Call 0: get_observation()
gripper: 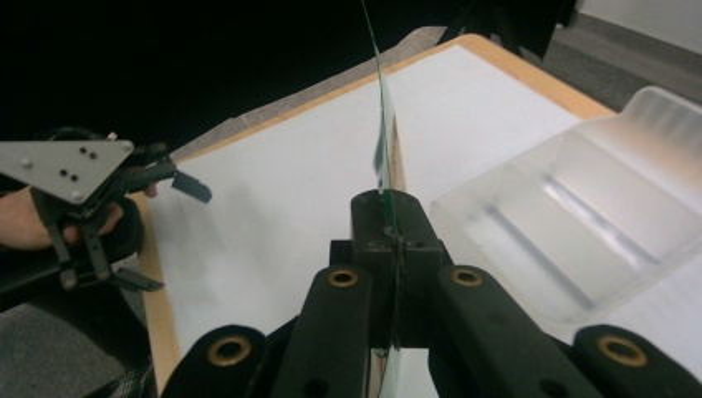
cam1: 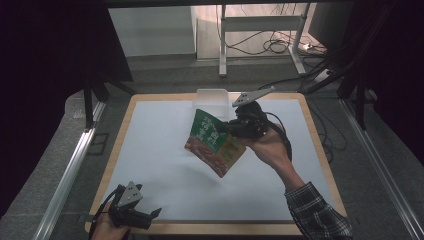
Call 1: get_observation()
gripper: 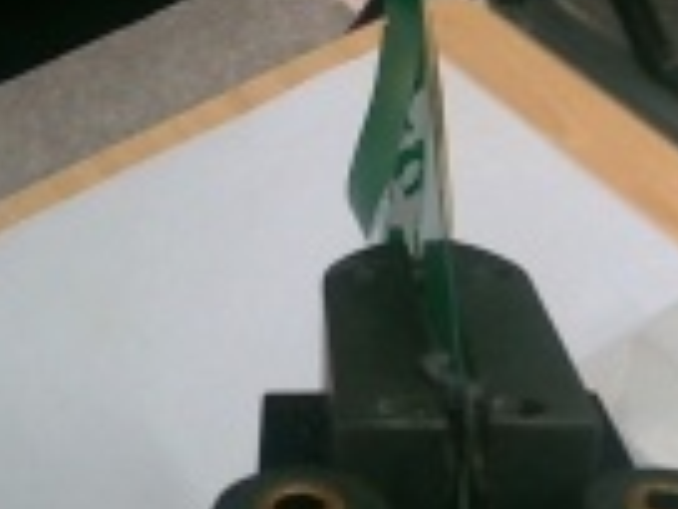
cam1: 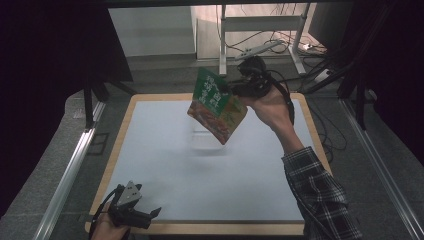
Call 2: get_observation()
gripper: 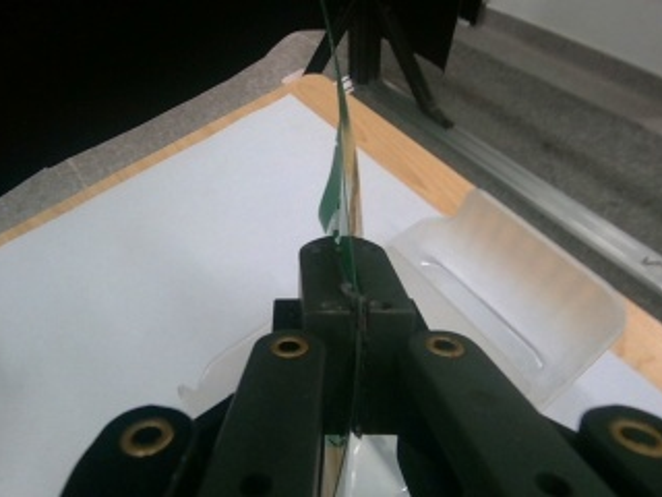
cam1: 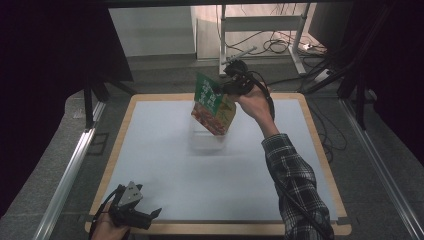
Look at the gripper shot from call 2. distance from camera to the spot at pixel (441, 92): 60.4 inches
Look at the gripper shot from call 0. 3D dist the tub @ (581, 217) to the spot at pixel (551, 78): 10.0 inches
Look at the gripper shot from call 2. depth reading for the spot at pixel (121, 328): 14.4 inches
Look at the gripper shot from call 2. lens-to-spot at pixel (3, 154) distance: 40.8 inches
